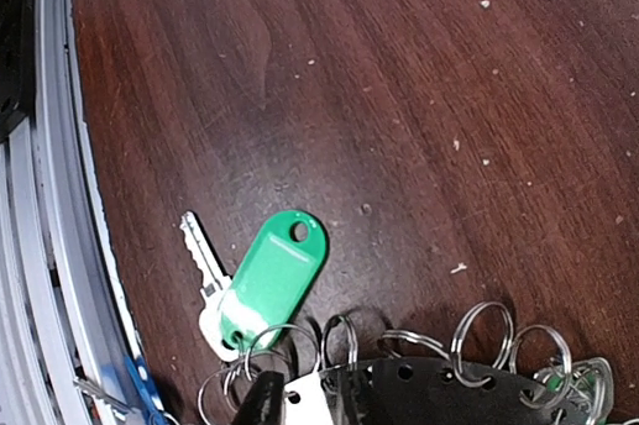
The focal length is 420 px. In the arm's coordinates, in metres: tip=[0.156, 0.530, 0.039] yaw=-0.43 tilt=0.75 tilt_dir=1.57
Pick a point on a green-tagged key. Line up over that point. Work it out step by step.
Green-tagged key: at (282, 262)
Where the gripper would land: (310, 388)
Offset right in the picture ≈ -0.017 m
Offset up in the picture ≈ 0.033 m
Picture right, in the arm's axes = (cos(yaw), sin(yaw)) = (cos(-0.43), sin(-0.43)) = (0.909, -0.417)
Picture up, in the arm's axes = (-sin(yaw), cos(yaw)) = (0.417, 0.909)
Move = offset right × picture right + offset up × picture up = -0.017 × (0.909, -0.417) + 0.033 × (0.417, 0.909) = (-0.002, 0.037) m
Goal = tip + move = (0.156, 0.530) + (-0.002, 0.037) = (0.154, 0.567) m
Distance to move = √((-0.002)² + 0.037²) = 0.037 m
Lined up before the move (within 0.02 m)? 0.037 ≥ 0.02, so no
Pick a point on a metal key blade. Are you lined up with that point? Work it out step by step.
Metal key blade: at (216, 281)
Where the gripper would land: (310, 388)
Offset right in the picture ≈ -0.042 m
Offset up in the picture ≈ 0.027 m
Picture right, in the arm's axes = (cos(yaw), sin(yaw)) = (cos(-0.43), sin(-0.43)) = (0.909, -0.417)
Picture up, in the arm's axes = (-sin(yaw), cos(yaw)) = (0.417, 0.909)
Move = offset right × picture right + offset up × picture up = -0.042 × (0.909, -0.417) + 0.027 × (0.417, 0.909) = (-0.027, 0.042) m
Goal = tip + move = (0.156, 0.530) + (-0.027, 0.042) = (0.129, 0.572) m
Distance to move = √((-0.027)² + 0.042²) = 0.050 m
Lined up (within 0.02 m)? 0.050 ≥ 0.02, so no
